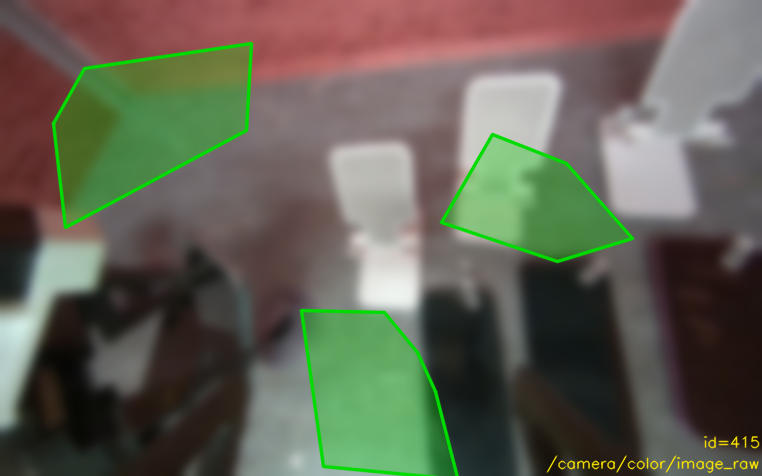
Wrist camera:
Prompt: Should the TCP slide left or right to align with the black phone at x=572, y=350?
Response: Right.

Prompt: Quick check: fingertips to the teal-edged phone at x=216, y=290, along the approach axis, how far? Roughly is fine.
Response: About 10 centimetres.

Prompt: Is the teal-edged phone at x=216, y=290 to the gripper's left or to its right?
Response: Left.

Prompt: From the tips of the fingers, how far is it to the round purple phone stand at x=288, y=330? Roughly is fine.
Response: About 23 centimetres.

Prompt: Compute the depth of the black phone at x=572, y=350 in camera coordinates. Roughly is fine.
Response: About 23 centimetres.

